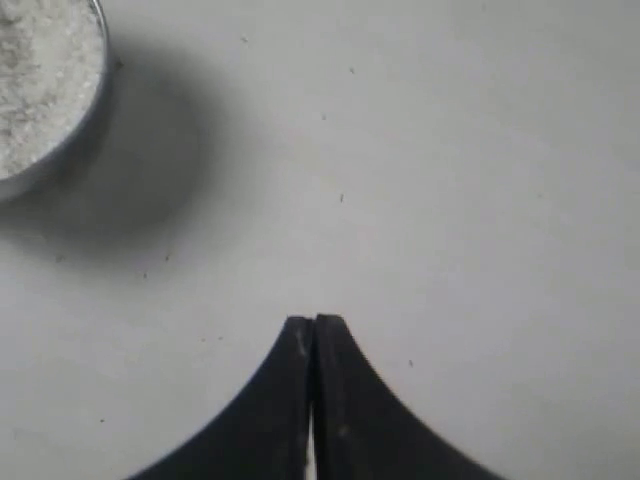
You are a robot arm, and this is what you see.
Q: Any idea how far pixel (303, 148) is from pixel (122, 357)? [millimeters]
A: about 156 millimeters
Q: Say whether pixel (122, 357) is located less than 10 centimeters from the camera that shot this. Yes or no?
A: no
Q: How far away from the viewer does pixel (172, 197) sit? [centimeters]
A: about 28.1 centimeters
